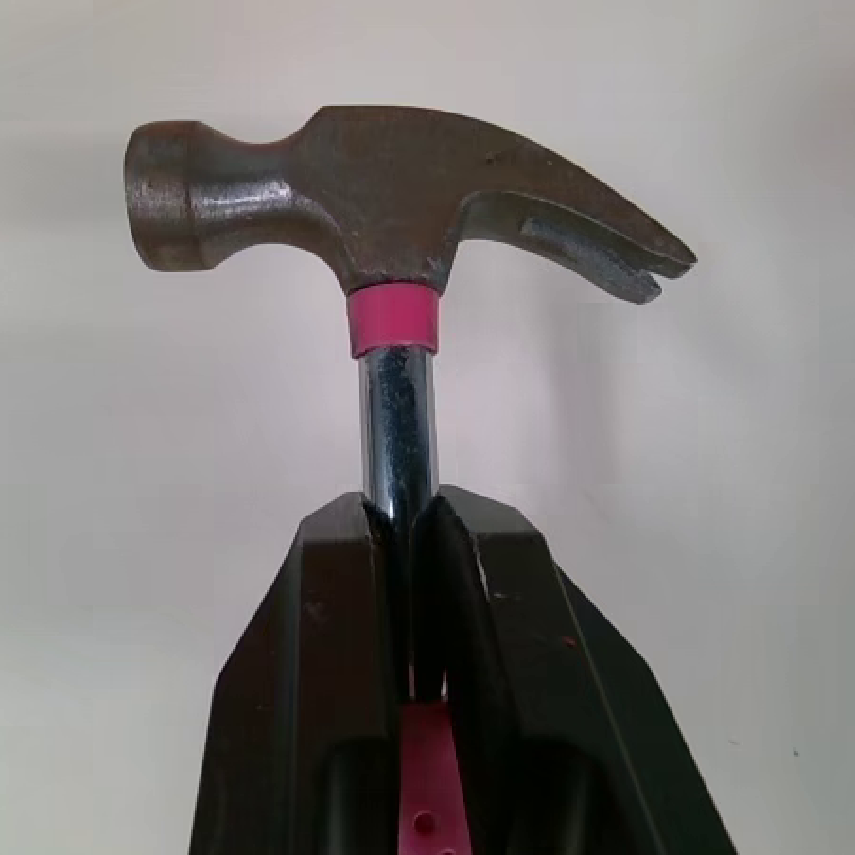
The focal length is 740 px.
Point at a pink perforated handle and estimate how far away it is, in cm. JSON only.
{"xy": [386, 313], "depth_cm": 9.8}
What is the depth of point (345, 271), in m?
0.101
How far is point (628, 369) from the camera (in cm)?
16.7
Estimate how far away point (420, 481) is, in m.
0.096
